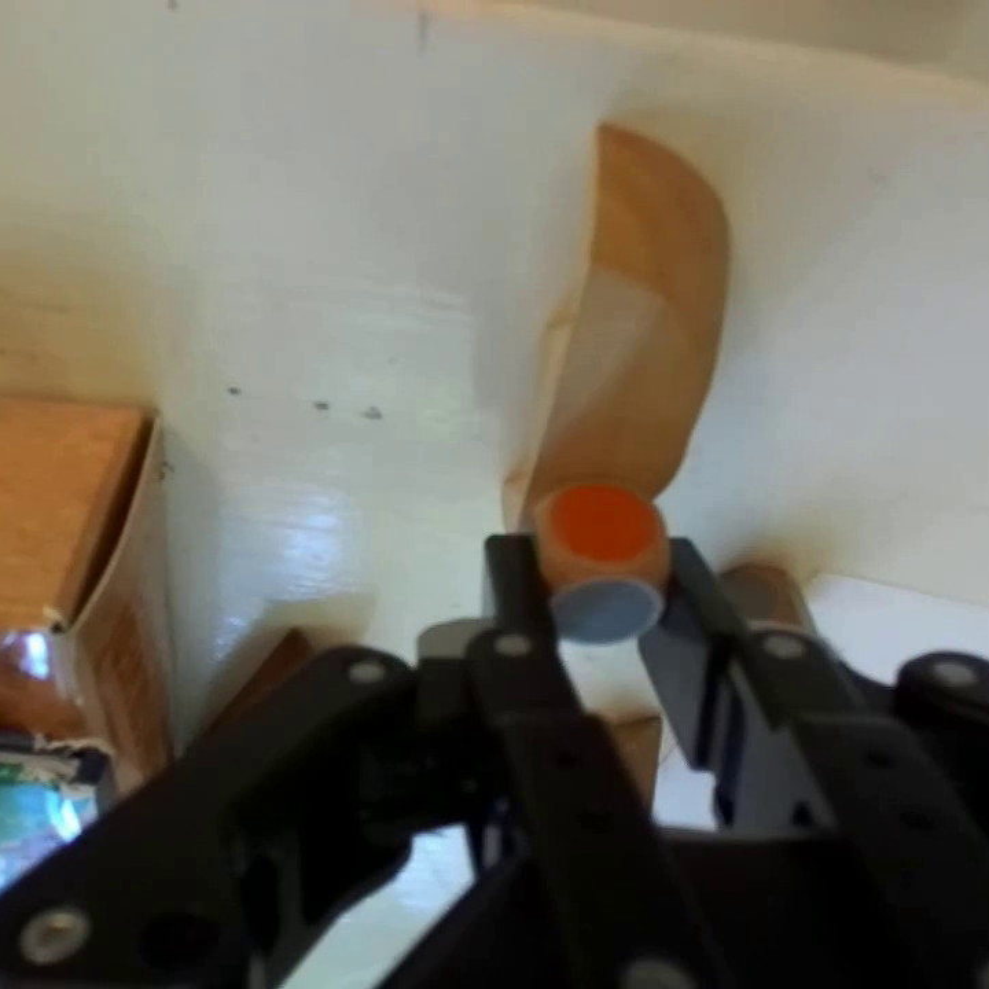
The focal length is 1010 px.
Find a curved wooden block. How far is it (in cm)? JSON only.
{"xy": [650, 316], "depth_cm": 13.9}
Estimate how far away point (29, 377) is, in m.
0.18
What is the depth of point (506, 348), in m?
0.17
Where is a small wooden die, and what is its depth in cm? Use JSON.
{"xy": [605, 524], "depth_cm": 15.1}
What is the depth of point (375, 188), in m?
0.15
